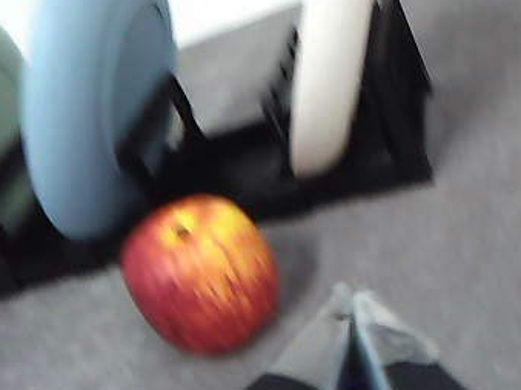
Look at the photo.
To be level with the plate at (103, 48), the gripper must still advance 25.9 cm.
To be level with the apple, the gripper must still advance 17.3 cm.
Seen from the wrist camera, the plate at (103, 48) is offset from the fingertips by 13.4 cm to the left.
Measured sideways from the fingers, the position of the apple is 7.2 cm to the left.
